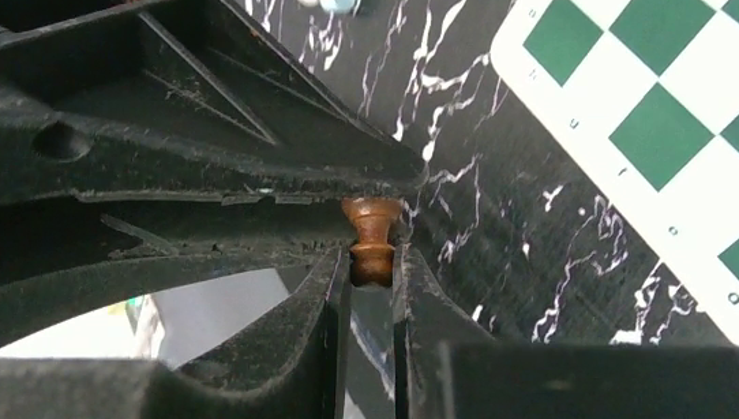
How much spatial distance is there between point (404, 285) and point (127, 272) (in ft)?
0.233

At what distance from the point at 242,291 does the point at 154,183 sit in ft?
1.701

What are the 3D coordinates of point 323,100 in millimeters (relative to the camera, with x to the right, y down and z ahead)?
(-12, -29, 156)

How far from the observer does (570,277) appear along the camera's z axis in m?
0.307

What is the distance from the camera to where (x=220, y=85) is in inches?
5.64

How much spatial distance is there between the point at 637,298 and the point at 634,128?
0.081 m

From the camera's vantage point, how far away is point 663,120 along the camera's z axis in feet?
0.852

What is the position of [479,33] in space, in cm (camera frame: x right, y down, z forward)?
(6.5, -10.5, 34.5)

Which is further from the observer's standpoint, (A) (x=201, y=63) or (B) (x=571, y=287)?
(B) (x=571, y=287)

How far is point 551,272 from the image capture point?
318 mm

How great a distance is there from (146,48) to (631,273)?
23.6 cm

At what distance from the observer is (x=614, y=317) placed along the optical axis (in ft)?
0.946

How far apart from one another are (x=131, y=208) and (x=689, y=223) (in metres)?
0.226

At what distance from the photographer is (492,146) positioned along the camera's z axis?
34.4cm

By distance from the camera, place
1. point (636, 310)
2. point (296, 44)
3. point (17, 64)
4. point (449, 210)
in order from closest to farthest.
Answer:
point (17, 64) < point (636, 310) < point (449, 210) < point (296, 44)

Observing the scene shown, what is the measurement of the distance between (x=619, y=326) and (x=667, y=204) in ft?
0.219

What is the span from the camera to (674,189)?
10.14 inches

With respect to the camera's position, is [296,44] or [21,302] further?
[296,44]

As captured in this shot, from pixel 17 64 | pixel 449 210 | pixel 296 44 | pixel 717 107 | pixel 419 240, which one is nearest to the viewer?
pixel 17 64

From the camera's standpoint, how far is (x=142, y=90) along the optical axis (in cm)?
14.6

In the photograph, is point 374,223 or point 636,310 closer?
point 374,223

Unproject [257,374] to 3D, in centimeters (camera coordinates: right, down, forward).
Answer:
(-1.3, 2.0, 7.2)

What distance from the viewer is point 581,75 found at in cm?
29.1
